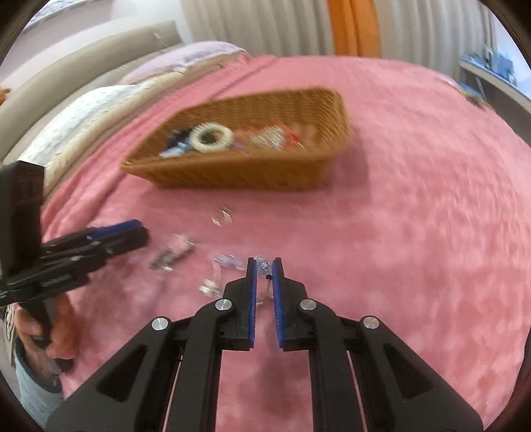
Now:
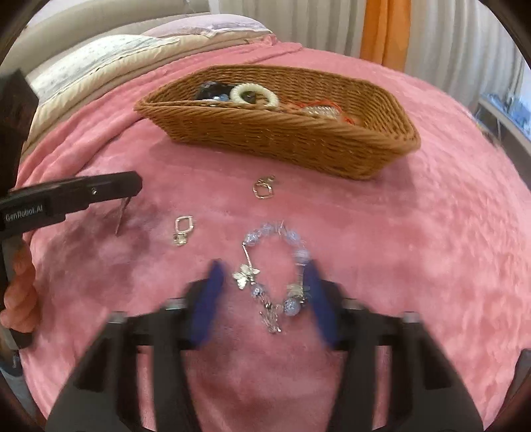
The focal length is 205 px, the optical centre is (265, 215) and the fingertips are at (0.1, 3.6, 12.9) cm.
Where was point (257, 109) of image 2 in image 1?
[210, 154]
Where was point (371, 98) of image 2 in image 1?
[323, 103]
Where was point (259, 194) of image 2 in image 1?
[219, 223]
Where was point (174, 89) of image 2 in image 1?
[150, 142]
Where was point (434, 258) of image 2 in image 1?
[386, 251]
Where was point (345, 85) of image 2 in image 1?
[297, 97]
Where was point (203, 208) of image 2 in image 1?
[179, 242]
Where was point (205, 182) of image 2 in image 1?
[181, 220]
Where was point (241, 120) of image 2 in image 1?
[198, 167]
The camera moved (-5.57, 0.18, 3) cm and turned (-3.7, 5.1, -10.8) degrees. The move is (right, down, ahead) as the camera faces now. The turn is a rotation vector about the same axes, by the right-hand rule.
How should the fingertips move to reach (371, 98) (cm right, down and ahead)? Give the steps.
Match in image 1: (323, 103)
Lens distortion: too large to triangulate
Depth: about 21.8 cm
Right of the camera: about 14.6 cm
Down from the camera: about -15.9 cm
From the fingertips = (right, down, depth) - fingertips = (14.6, -15.9, 21.8) - (0.1, 3.6, 12.9) = (14.5, -19.5, 8.9) cm
Between the fingers? no
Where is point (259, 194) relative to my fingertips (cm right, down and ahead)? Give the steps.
Match in image 1: (219, 223)
Lens distortion: small
Without the rotation = (219, 223) rotated by (3.7, -5.1, 10.8) degrees = (200, 199)
Shift in x = 200 - 259 = -59 px
Pixels from centre = 200 - 265 = -65 px
Depth = (focal length * move right - pixels from centre * move ahead) / shift = (205 * (-5.57) - (-65) * 3) / (-59) = (-1141.85 - (-195)) / (-59) = -946.85 / (-59) = 16.0 cm
Right of the camera = (x - centre x) * depth / focal length = (259 - 265) * 16.0 / 205 = -0.5 cm
Down from the camera = (y - centre y) * depth / focal length = (194 - 215) * 16.0 / 205 = -1.6 cm
From the fingertips = (right, down, depth) - fingertips = (-0.5, -1.6, 16.0) - (0.1, 3.6, 12.9) = (-0.6, -5.2, 3.1) cm
Between the fingers? no
